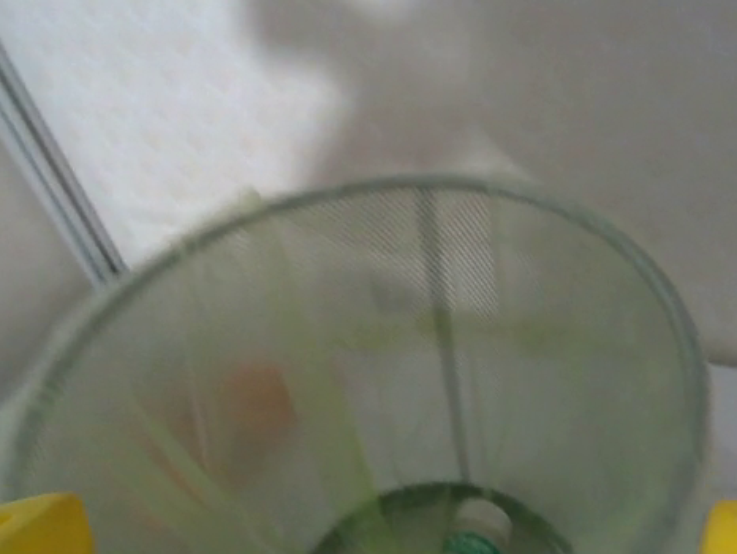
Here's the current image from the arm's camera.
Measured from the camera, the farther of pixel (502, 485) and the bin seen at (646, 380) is pixel (502, 485).
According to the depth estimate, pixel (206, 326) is 34.4cm from the camera.
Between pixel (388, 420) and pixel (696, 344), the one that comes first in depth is pixel (696, 344).
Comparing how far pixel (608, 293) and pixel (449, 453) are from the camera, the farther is pixel (449, 453).
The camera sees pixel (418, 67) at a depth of 48.7cm.
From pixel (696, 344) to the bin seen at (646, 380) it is 3.8cm.
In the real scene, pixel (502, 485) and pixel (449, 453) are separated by 4.6cm, point to point.
